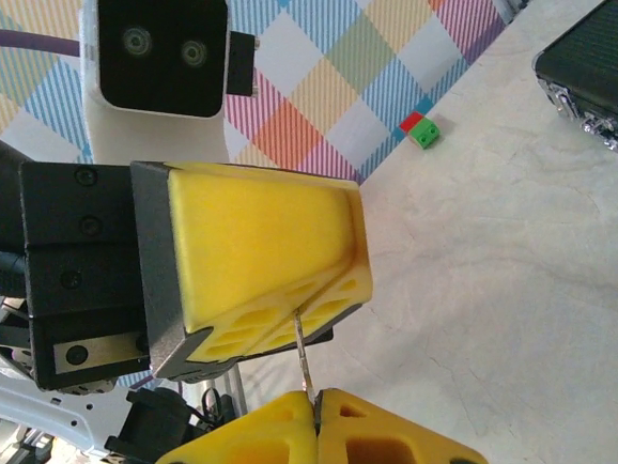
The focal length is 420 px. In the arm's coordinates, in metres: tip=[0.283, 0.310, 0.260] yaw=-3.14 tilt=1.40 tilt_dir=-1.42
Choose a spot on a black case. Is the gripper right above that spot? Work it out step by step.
Black case: at (597, 74)
Going straight down, the gripper lands at: (317, 416)
Error right in the picture ≈ 0.166 m
Error up in the picture ≈ 0.314 m
Picture right, in the arm's axes = (cos(yaw), sin(yaw)) = (cos(-3.14), sin(-3.14)) = (-1.000, -0.002)
Picture up, in the arm's axes = (-sin(yaw), cos(yaw)) = (0.002, -1.000)
Move = error right × picture right + error up × picture up = 0.166 × (-1.000, -0.002) + 0.314 × (0.002, -1.000) = (-0.165, -0.314) m
Target = tip + move = (0.283, 0.310) + (-0.165, -0.314) = (0.118, -0.004) m
Distance to move = √((-0.165)² + (-0.314)²) = 0.355 m
Lined up (within 0.02 m)? 0.355 ≥ 0.02, so no
